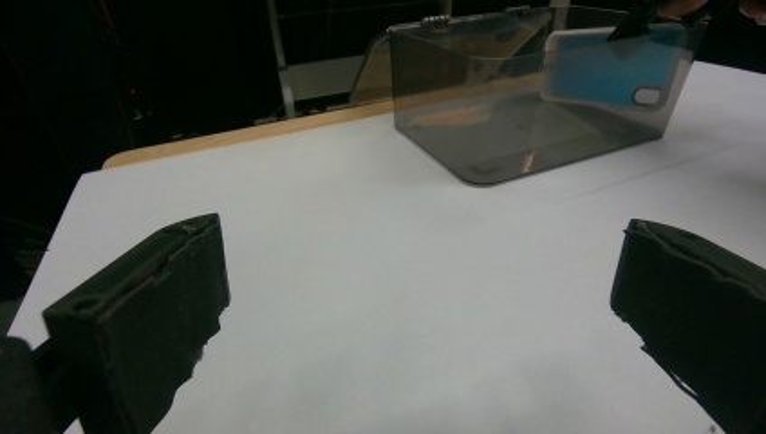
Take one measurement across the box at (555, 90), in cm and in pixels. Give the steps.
Physical size ≈ 25.4 cm
Edges: (395, 109), (686, 75)
Size in pixels = √((686 − 395)² + (109 − 75)²) = 293 px
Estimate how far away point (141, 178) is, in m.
0.351
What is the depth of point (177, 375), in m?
0.072
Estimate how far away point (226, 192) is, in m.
0.322
